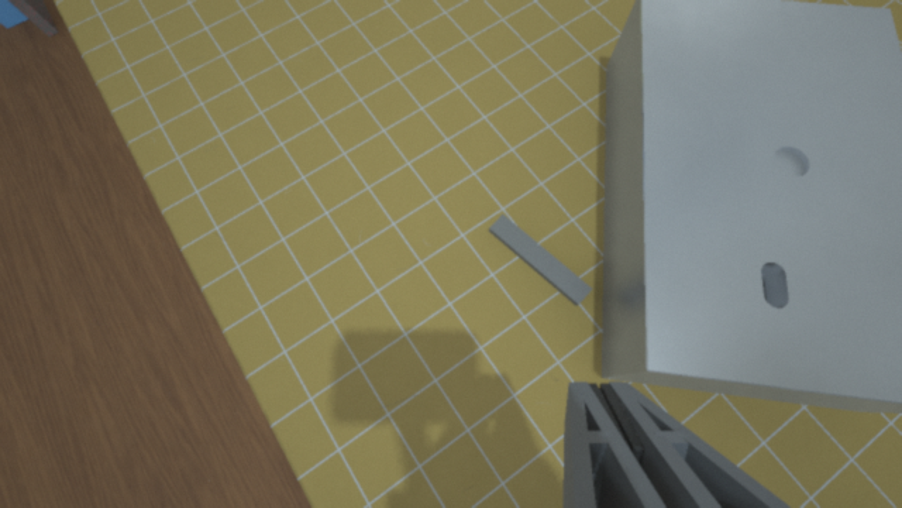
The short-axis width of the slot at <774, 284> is 0.010 m.
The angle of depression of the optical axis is 71°.
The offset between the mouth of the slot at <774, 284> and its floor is 0.013 m.
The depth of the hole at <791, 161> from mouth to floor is 0.003 m.
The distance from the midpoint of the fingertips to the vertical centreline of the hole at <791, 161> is 0.162 m.
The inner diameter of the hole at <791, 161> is 0.016 m.
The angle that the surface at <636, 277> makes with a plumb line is 0°.
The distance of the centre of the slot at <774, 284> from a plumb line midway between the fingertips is 0.112 m.
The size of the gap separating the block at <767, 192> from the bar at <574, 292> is 0.007 m.
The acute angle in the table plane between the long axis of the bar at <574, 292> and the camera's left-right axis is 44°.
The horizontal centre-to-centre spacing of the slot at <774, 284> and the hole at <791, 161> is 0.063 m.
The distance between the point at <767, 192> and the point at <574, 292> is 0.099 m.
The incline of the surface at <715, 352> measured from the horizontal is 0°.
